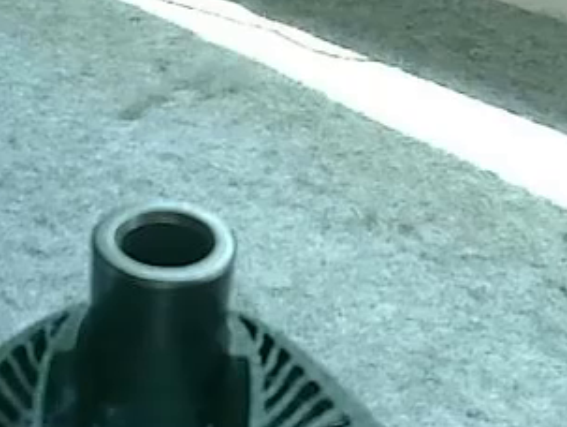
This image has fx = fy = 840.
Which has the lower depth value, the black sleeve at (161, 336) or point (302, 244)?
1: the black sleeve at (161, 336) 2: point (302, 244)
1: the black sleeve at (161, 336)
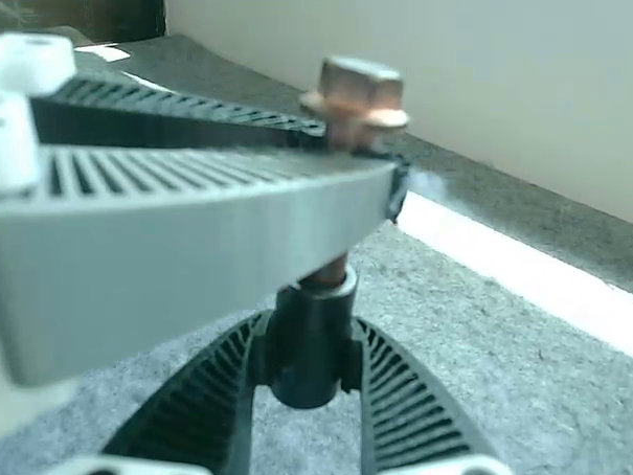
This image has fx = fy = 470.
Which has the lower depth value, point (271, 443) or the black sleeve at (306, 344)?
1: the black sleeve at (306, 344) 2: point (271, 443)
1: the black sleeve at (306, 344)
